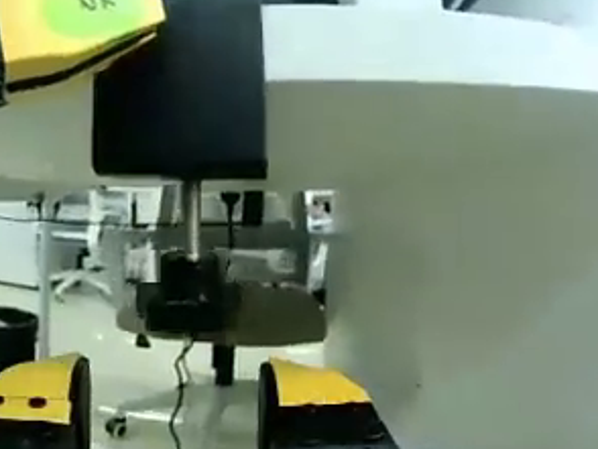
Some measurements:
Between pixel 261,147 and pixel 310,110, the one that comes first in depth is pixel 261,147.
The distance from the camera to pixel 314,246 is 1138 mm.
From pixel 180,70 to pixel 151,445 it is 1075 mm.
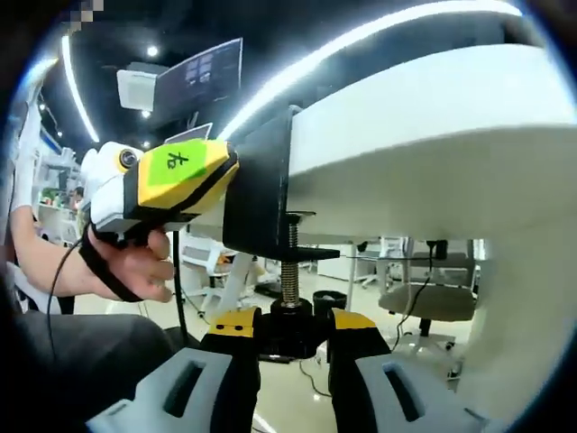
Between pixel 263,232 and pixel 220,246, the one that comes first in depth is pixel 263,232.
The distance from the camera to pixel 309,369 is 709 mm.
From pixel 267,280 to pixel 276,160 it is 2009 mm.
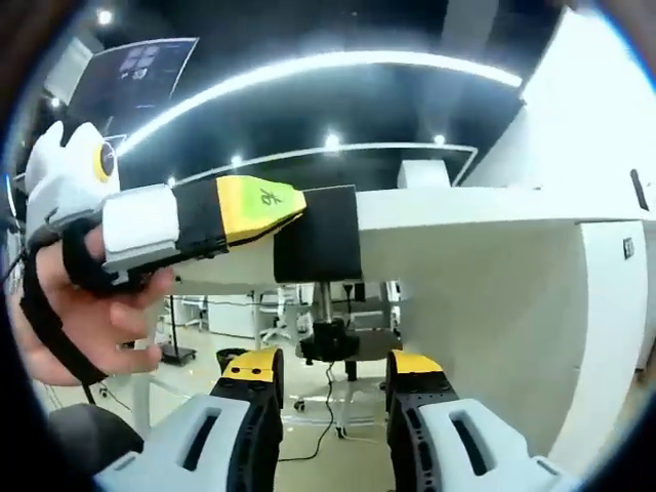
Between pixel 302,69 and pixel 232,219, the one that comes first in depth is pixel 232,219.
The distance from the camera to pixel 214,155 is 2910 mm.
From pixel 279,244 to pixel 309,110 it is 2989 mm.
